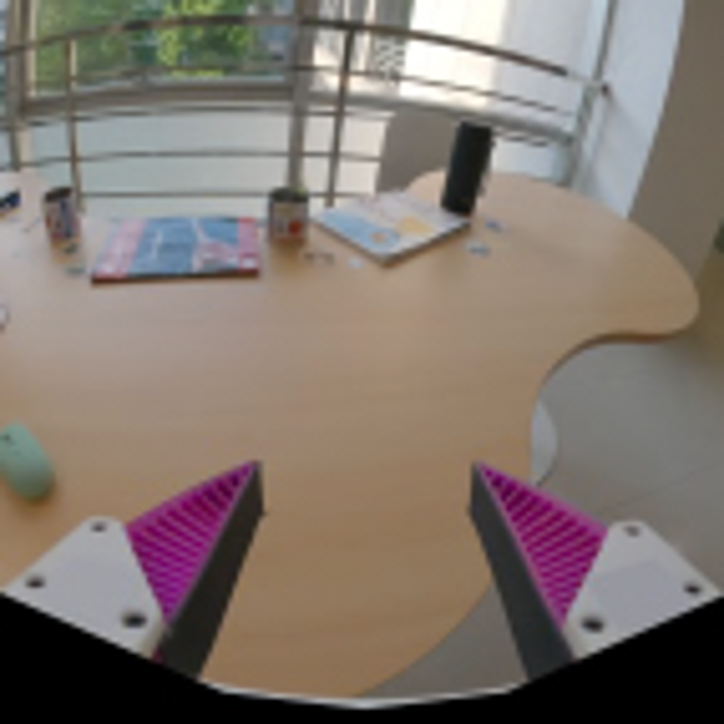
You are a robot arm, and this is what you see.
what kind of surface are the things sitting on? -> they're on a light wooden table with a curved edge.
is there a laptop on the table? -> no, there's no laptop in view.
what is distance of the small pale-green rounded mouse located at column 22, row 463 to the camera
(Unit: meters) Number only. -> 0.324
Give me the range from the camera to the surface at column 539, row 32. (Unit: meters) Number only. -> 1.985
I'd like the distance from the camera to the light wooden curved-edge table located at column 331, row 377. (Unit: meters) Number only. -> 0.526
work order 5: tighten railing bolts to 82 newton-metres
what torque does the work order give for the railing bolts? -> 82 newton-metres
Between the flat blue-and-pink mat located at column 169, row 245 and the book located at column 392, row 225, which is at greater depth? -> book
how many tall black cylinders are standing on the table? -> there's one tall black cylinder.
